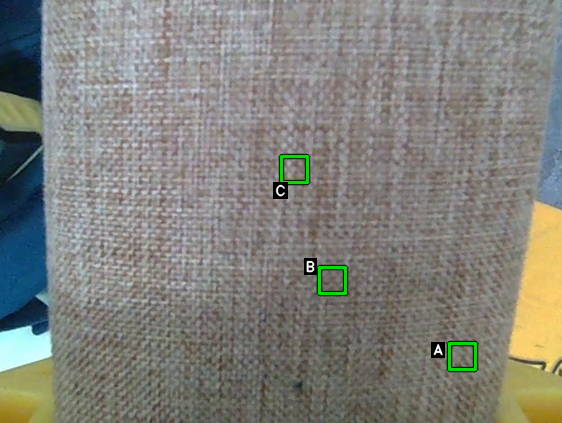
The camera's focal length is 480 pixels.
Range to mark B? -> 5.6 cm
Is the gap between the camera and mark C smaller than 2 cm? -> No
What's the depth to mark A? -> 6.1 cm
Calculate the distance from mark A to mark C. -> 3.2 cm
